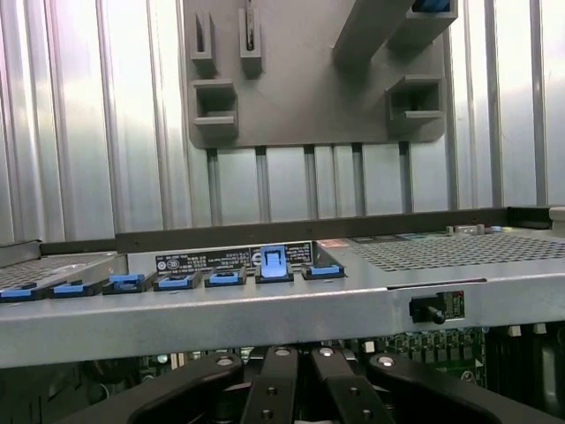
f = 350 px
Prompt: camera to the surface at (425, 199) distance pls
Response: It's about 29.2 cm away.

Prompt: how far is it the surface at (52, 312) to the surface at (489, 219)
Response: approx 29.3 cm

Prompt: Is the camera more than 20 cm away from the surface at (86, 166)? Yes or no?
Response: Yes.

